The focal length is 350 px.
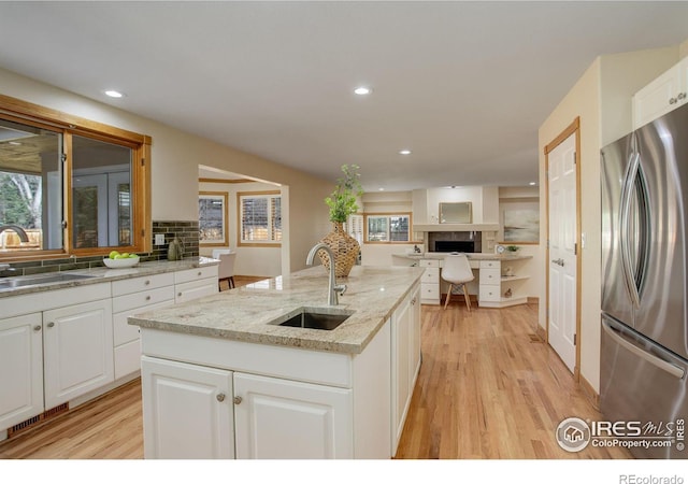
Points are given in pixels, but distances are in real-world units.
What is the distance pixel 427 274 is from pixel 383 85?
3.73 metres

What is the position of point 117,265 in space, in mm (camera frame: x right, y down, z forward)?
(-1867, 191, 2881)

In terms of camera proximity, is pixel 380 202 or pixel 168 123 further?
pixel 380 202

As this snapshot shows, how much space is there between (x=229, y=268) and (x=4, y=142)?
13.1 feet

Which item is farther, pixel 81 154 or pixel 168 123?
pixel 168 123

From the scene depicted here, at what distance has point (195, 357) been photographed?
1.33m

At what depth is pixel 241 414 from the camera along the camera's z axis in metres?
1.26

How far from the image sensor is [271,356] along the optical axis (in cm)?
122

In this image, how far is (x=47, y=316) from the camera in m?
2.12

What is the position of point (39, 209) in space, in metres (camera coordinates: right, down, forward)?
(-2.28, -0.25, 2.62)

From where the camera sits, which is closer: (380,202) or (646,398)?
(646,398)

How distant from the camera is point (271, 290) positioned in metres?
2.00

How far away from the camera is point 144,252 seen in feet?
10.9

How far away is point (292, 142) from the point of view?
13.8 feet

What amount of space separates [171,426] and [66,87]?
2.64 meters

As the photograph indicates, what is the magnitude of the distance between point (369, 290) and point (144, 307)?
6.09ft

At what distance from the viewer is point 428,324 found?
4.50 meters

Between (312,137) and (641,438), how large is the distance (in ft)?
11.9

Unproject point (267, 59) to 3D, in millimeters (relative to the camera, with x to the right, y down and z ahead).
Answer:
(-489, -1160, 2223)

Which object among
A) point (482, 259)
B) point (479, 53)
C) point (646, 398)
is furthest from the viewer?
point (482, 259)

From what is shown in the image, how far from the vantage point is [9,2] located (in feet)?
5.48

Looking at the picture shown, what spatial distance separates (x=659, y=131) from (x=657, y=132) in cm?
1

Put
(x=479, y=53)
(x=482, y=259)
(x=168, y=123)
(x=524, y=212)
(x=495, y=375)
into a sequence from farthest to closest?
(x=524, y=212) → (x=482, y=259) → (x=168, y=123) → (x=495, y=375) → (x=479, y=53)
